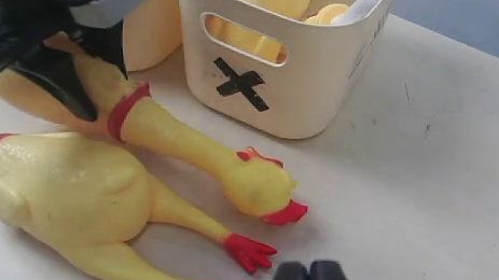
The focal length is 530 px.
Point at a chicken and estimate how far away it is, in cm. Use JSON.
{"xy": [74, 191], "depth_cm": 36.5}
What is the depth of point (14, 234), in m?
0.408
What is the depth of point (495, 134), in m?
0.582
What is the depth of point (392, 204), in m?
0.490
